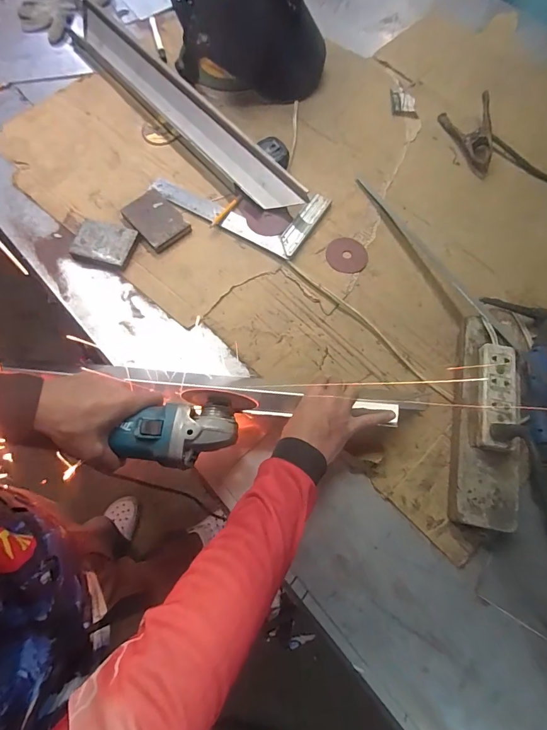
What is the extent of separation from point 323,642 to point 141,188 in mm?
1285

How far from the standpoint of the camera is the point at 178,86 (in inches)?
28.04

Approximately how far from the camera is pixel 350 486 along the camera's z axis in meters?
0.525

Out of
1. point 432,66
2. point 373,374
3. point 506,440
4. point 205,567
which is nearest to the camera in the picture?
point 205,567

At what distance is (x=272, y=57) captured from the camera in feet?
2.429

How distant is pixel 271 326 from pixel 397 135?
48.6 centimetres

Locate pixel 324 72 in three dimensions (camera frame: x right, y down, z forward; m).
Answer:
(0.111, -0.631, 0.814)

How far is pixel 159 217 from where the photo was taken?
65.6cm

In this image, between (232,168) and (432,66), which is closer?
(232,168)

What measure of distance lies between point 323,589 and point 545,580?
0.945 ft

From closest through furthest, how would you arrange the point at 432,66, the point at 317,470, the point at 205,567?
the point at 205,567, the point at 317,470, the point at 432,66

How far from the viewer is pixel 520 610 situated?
474 millimetres

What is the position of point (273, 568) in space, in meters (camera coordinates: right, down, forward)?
(0.000, 0.160, 0.297)

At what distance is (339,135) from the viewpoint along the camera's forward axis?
0.739 m

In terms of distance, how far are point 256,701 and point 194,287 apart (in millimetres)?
1174

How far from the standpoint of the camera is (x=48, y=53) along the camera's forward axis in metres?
0.817

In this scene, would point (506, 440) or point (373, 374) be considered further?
point (373, 374)

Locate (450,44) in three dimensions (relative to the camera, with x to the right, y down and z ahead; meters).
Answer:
(0.387, -0.699, 0.822)

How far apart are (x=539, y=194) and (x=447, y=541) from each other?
64.4cm

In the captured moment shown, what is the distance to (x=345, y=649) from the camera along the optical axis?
454 millimetres

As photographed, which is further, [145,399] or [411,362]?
[411,362]

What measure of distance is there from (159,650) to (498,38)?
3.899 feet

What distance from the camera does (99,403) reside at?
0.404m
